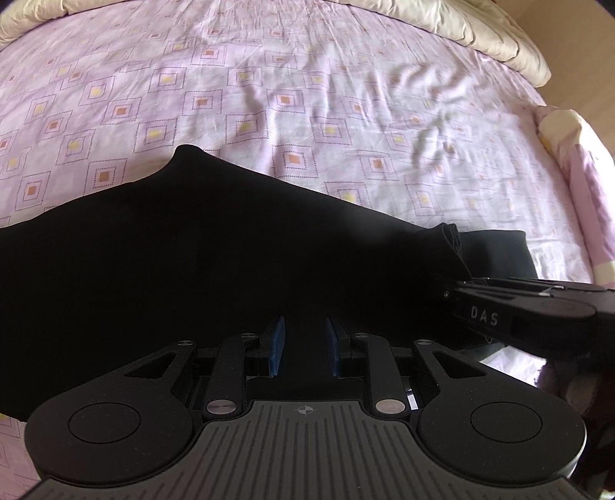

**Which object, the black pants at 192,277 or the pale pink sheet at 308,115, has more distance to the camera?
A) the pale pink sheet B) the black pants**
A)

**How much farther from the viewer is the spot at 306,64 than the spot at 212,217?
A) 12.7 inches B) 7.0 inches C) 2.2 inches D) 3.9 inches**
D)

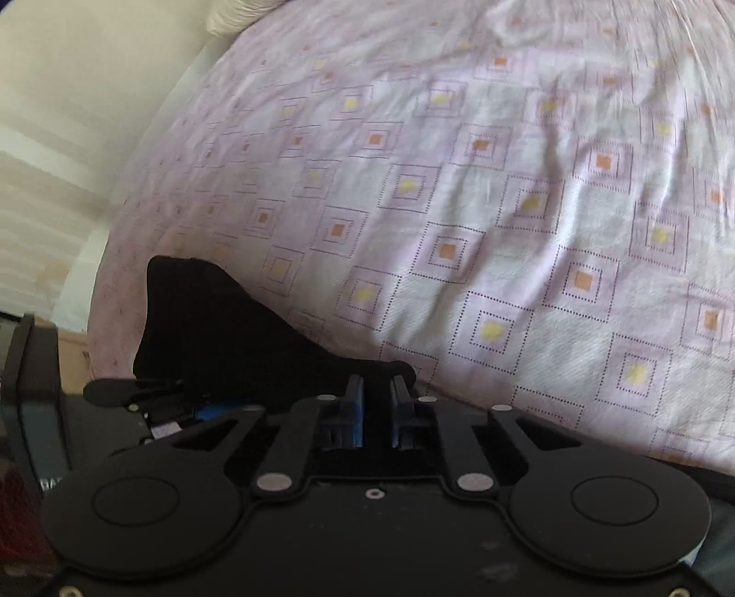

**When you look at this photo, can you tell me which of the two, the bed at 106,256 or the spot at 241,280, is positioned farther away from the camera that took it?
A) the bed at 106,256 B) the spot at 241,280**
A)

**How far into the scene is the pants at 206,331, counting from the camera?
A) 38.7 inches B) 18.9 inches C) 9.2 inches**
C)

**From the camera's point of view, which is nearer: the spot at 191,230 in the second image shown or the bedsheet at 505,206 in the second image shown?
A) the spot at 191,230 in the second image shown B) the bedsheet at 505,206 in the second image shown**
B)

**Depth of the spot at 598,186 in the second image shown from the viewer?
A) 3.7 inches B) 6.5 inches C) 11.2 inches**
B)

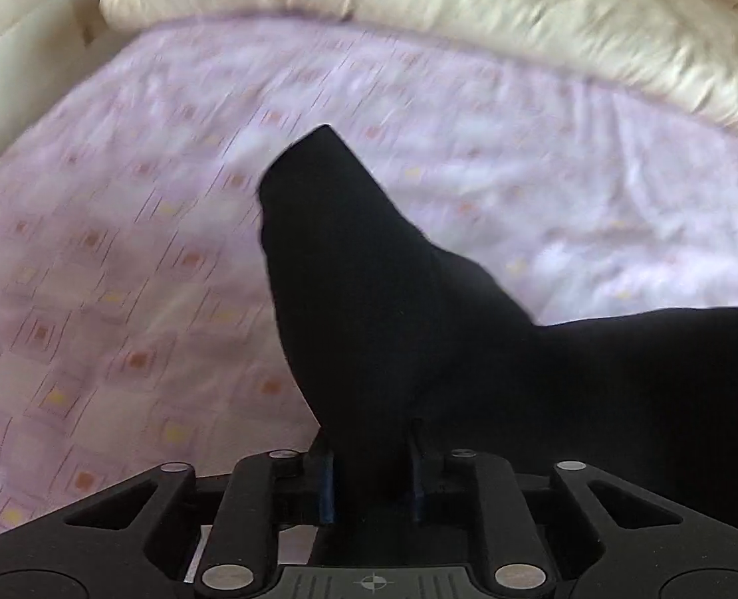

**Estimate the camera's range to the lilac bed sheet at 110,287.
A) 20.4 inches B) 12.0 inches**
B)

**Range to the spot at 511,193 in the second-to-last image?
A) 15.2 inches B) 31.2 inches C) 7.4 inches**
C)

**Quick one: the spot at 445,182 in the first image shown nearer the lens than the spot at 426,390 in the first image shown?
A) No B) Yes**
A)

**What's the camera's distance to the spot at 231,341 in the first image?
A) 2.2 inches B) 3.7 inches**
B)

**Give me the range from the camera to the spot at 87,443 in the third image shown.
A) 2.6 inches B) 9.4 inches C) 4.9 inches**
B)

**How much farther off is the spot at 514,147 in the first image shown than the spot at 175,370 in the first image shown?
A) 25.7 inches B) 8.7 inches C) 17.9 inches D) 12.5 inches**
D)

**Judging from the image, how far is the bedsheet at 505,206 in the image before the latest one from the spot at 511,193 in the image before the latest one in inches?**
0.4 inches

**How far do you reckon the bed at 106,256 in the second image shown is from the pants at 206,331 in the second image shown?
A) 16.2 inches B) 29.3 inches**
A)

